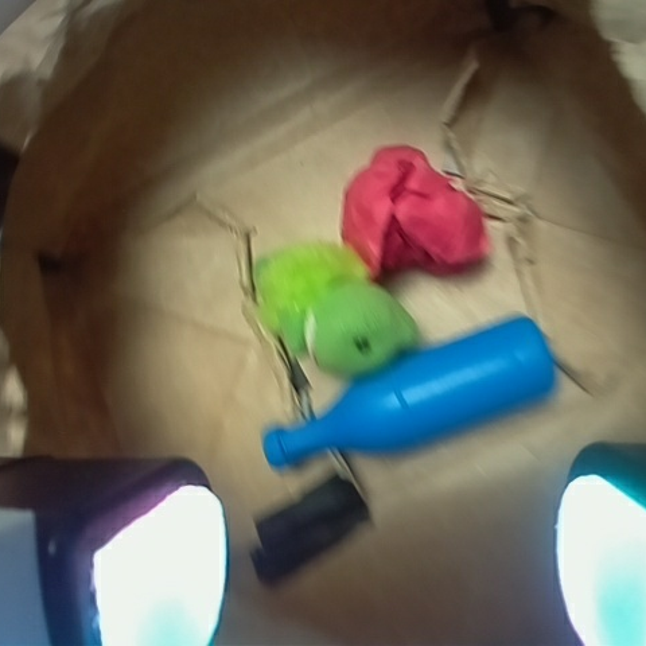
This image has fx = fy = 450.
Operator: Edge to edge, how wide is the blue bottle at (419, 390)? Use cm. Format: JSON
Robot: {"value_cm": 3}
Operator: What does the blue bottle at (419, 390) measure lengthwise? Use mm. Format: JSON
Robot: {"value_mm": 110}
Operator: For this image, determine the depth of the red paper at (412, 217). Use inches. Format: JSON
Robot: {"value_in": 6}
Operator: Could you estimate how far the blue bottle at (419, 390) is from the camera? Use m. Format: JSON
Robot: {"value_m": 0.15}
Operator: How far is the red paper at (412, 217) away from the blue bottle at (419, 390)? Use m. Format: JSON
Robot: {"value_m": 0.06}
